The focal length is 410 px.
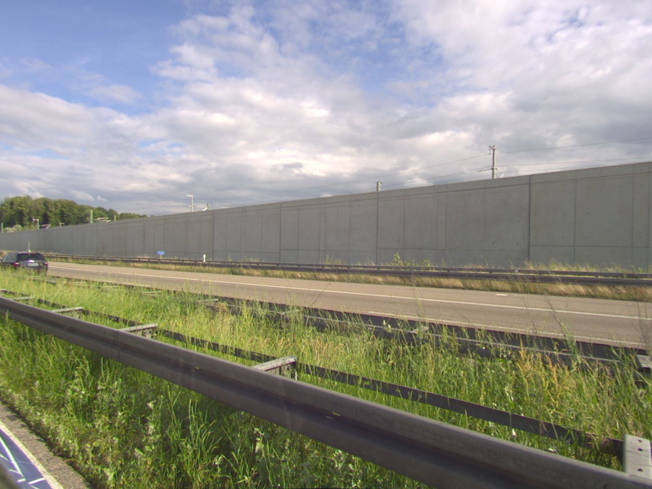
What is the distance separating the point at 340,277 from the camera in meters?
23.3

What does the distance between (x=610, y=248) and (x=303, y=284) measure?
50.1 feet

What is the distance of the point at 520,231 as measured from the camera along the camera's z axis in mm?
22732

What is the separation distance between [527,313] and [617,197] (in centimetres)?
1351

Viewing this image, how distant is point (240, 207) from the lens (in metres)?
38.8

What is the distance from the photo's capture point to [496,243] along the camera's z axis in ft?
77.2

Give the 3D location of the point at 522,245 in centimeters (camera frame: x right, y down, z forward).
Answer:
(1095, 5, 2264)

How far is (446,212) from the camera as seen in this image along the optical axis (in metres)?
25.5

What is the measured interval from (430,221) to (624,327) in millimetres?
17939

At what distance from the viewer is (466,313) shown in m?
10.4

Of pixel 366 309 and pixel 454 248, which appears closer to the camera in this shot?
pixel 366 309

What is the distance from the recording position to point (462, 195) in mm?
24866

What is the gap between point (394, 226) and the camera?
27933 millimetres

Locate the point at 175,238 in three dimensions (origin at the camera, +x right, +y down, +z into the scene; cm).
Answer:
(-1720, -60, 4646)

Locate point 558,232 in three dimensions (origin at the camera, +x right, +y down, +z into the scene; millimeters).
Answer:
(12273, -644, 21489)

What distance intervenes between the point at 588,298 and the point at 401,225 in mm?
13728

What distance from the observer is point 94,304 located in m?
6.18

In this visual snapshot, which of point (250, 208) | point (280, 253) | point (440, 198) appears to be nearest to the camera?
point (440, 198)

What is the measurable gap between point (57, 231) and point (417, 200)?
231 ft

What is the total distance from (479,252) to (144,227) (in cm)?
4213

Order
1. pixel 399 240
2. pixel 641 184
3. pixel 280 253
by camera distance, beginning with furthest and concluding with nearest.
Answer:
pixel 280 253 > pixel 399 240 > pixel 641 184

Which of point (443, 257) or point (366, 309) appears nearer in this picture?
point (366, 309)

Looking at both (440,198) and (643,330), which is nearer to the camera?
(643,330)
